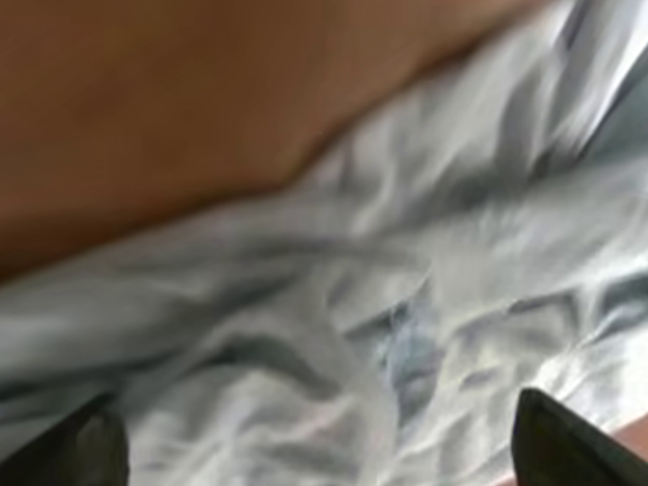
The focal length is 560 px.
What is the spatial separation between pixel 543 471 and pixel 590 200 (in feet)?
0.586

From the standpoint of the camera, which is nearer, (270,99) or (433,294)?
(270,99)

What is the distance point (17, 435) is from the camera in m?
0.177

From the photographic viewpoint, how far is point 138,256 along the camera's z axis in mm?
183

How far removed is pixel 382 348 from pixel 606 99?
5.69 inches

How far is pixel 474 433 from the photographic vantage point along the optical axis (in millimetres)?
254

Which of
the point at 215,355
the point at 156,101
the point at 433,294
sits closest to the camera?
the point at 156,101

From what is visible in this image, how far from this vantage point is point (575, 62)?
0.226 metres

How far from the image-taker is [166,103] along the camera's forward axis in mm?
174

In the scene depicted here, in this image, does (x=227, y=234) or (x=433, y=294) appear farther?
(x=433, y=294)

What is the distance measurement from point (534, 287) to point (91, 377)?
0.176 meters

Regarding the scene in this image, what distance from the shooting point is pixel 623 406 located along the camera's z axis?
283mm

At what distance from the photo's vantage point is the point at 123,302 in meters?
0.182

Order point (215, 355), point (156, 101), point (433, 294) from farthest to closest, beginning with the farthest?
point (433, 294) > point (215, 355) > point (156, 101)

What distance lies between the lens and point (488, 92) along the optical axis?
0.705 feet

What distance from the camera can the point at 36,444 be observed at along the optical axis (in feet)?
0.246

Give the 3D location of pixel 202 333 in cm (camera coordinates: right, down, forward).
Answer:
(-4.2, 3.1, 19.4)

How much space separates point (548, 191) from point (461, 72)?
0.065 meters

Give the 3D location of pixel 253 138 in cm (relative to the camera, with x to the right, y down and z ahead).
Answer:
(-2.4, -3.5, 18.7)

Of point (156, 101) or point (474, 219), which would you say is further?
point (474, 219)

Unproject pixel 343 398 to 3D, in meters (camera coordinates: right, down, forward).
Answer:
(0.008, 0.060, 0.218)

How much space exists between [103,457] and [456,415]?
18.8cm

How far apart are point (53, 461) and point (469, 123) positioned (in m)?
0.187
